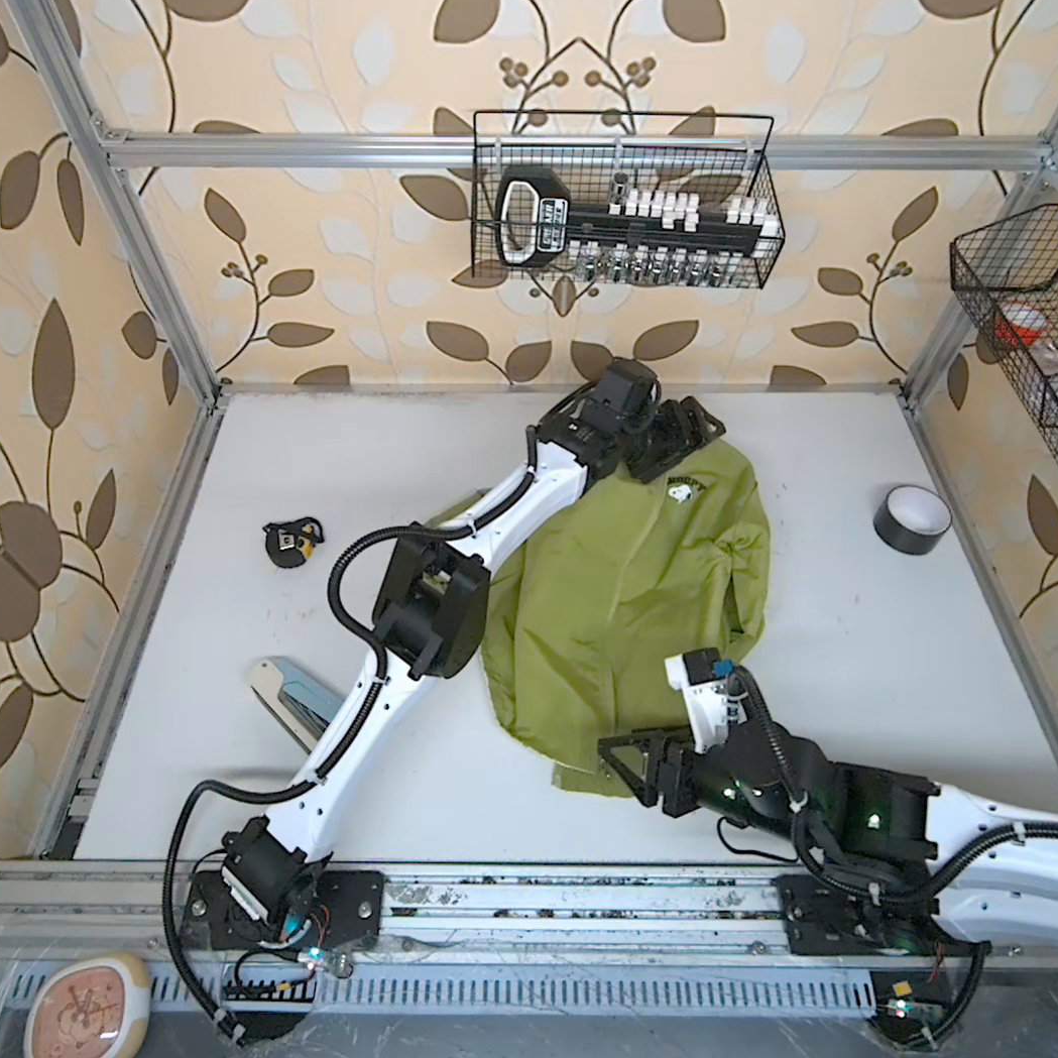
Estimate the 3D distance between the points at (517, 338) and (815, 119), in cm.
51.0
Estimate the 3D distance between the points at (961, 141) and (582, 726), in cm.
86.1
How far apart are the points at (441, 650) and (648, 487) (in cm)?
41.6
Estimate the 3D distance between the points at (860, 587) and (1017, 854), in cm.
49.4
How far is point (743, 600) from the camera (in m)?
0.899
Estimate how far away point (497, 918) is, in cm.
76.6
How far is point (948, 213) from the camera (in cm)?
101.4
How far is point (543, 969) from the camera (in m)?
0.727
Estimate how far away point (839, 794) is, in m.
0.622
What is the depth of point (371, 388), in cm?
124.4
